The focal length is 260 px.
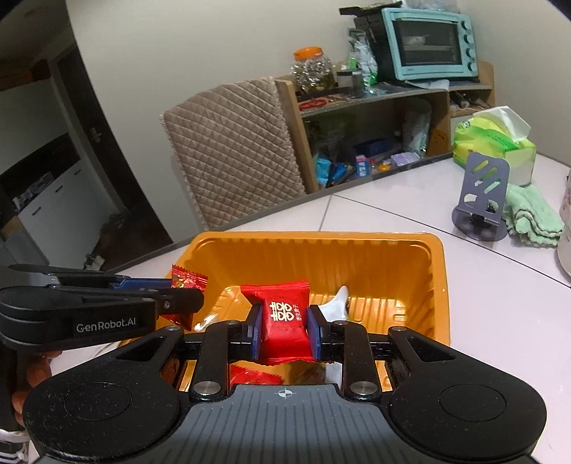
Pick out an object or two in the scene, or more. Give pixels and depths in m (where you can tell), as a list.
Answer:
- teal toaster oven (428, 43): 0.708 m
- green cloth (528, 214)
- red wrapper (255, 375): 0.218 m
- grey phone stand (484, 195): 0.249 m

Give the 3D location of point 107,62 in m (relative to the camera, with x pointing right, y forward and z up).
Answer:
(-0.786, 0.764, 0.813)

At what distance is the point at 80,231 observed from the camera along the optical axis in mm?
2013

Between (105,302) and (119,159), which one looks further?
(119,159)

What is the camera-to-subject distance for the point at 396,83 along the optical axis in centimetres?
81.2

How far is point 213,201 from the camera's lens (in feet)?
3.319

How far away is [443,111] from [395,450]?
112.3cm

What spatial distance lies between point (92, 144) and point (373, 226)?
10.261 ft

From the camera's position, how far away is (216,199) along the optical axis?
1012 millimetres

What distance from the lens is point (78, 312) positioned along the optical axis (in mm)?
85

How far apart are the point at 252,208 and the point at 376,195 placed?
713 mm

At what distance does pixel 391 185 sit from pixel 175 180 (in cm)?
108.0

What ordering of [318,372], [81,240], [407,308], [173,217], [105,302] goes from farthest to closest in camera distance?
[81,240], [173,217], [407,308], [318,372], [105,302]

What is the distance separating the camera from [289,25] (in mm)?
836

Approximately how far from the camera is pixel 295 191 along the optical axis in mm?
1034

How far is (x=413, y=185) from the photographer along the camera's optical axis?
40.0 centimetres

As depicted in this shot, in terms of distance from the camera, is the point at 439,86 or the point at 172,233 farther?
the point at 172,233

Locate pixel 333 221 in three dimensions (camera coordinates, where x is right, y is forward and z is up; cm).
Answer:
(7.1, 38.4, 3.7)
